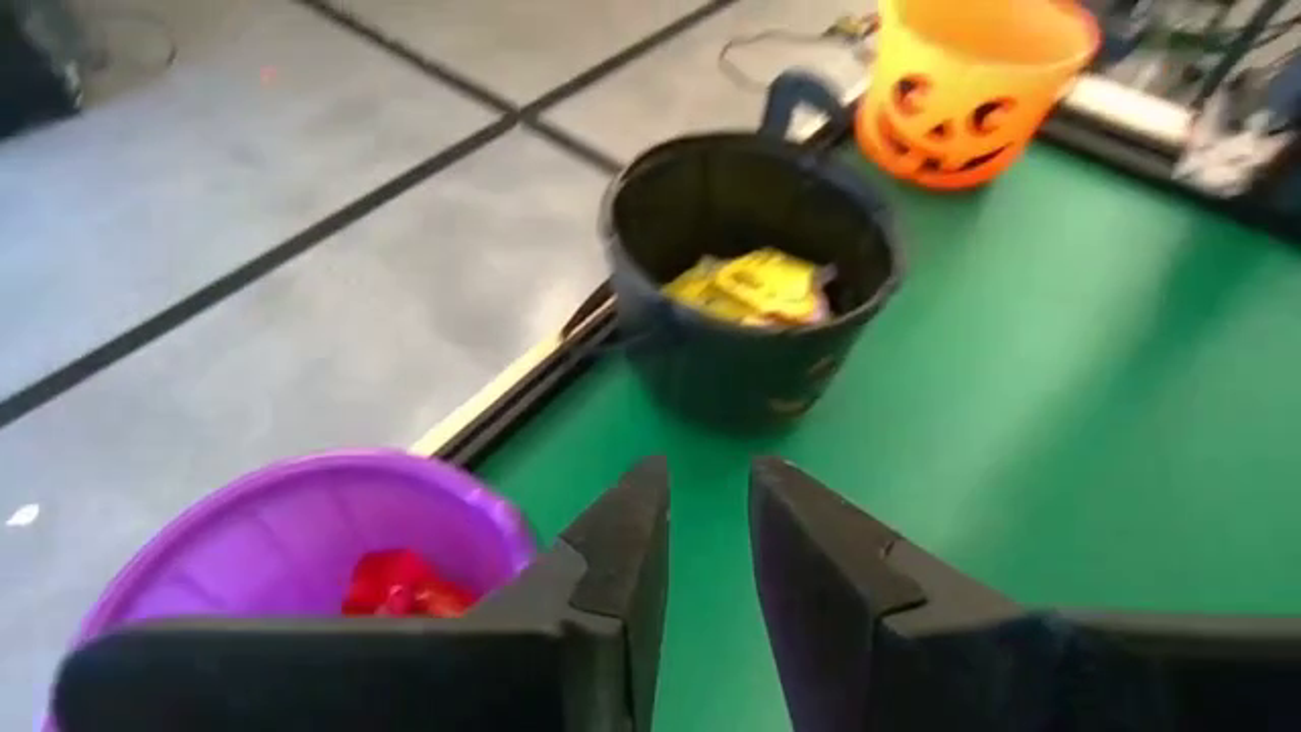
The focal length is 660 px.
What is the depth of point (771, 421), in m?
0.421
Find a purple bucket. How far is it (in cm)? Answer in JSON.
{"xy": [255, 556], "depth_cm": 28.0}
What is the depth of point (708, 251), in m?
0.485
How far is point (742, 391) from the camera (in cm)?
37.7
